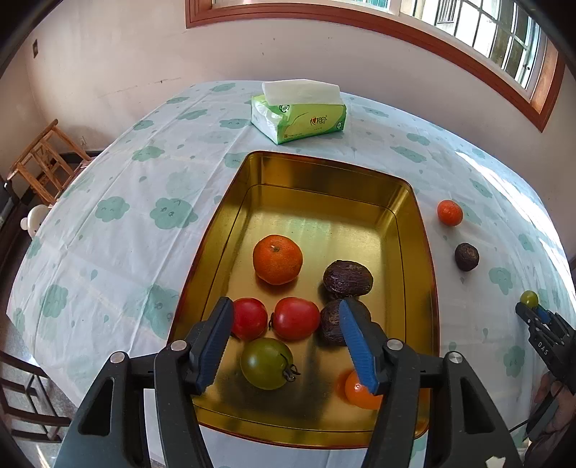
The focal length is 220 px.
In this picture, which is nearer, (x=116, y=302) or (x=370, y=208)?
(x=116, y=302)

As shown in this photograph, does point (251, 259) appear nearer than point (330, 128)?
Yes

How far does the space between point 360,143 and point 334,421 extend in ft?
1.223

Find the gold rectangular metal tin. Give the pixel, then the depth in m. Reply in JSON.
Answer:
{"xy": [414, 230], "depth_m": 0.186}

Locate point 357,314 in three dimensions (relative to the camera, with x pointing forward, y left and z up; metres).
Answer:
(0.090, -0.031, -0.031)

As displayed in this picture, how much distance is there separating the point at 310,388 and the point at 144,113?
136.4 cm

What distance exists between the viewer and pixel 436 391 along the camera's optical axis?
0.171 ft

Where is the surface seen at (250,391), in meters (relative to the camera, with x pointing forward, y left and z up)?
(0.139, 0.027, -0.110)

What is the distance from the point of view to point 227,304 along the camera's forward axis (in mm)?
100

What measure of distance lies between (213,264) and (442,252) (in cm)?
25.3

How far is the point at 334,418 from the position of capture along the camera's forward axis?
0.129m

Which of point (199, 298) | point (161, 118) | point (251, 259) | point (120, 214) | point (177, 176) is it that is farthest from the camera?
point (161, 118)

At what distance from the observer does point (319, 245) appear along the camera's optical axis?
21.3 centimetres

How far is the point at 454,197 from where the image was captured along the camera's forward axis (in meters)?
0.279

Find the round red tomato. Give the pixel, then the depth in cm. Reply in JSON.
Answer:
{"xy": [295, 318], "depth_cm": 14.8}

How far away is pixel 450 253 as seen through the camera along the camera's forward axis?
218 millimetres

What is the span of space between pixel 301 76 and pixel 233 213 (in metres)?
0.728

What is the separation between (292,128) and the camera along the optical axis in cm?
29.2

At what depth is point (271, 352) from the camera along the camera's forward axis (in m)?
0.127
